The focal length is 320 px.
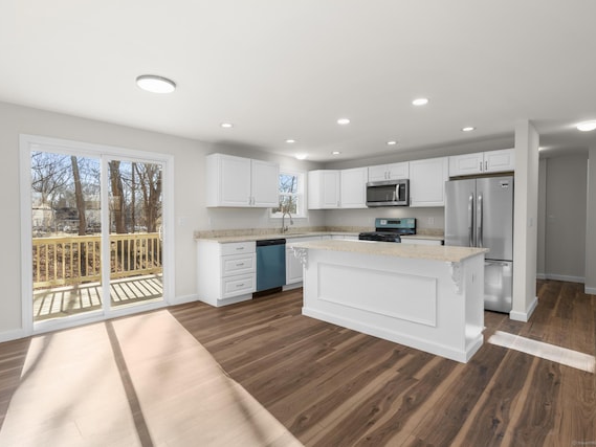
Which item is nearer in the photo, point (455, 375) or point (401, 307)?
point (455, 375)

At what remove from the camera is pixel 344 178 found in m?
6.15

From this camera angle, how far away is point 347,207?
611 centimetres

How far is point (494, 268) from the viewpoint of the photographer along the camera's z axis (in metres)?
4.05

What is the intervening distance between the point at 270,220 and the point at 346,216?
5.47 ft

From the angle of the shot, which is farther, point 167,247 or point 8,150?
point 167,247

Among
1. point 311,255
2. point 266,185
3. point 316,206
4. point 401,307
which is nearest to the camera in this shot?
point 401,307

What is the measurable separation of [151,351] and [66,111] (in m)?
2.59

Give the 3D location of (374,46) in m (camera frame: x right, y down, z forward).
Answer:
(0.49, -1.14, 2.09)

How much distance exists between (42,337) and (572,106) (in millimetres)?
5732

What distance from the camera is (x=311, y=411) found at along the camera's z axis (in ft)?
6.59

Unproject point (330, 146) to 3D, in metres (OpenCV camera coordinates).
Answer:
(0.51, -1.22, 5.10)

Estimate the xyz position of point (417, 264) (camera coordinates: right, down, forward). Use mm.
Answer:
(1075, 368, 2936)

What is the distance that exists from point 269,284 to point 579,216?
5566 millimetres

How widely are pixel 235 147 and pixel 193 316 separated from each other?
2637 mm

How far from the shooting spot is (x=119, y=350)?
2897 millimetres

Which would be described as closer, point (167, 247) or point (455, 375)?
point (455, 375)

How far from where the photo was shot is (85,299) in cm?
386

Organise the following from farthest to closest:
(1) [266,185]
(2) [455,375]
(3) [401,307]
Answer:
(1) [266,185] → (3) [401,307] → (2) [455,375]

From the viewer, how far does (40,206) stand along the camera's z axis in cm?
335

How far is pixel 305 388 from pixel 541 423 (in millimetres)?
1413

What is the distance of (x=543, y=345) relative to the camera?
9.96ft

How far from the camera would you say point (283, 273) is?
16.5 feet
